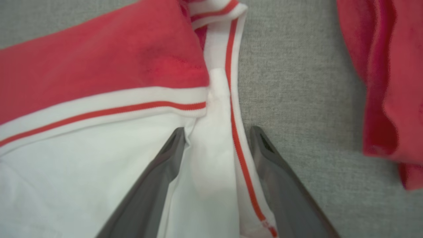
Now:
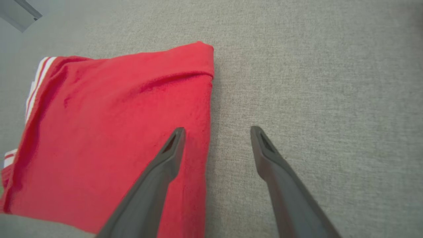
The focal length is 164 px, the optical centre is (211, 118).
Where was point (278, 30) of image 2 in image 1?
out of view
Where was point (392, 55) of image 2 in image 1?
out of view
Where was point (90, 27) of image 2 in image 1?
out of view
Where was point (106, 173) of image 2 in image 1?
out of view
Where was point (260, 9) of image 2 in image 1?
out of view
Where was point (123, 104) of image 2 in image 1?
out of view
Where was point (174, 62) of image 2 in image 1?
out of view
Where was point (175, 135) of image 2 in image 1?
on the gripper
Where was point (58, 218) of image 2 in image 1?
out of view
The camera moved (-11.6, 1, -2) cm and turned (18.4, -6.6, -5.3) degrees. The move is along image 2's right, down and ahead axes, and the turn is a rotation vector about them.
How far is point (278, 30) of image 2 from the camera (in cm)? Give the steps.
Same point in image 1: out of view, so can't triangulate
Depth by eye ≈ 16.4 cm
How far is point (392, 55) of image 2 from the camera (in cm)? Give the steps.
Same point in image 1: out of view, so can't triangulate
Depth by eye ≈ 12.7 cm
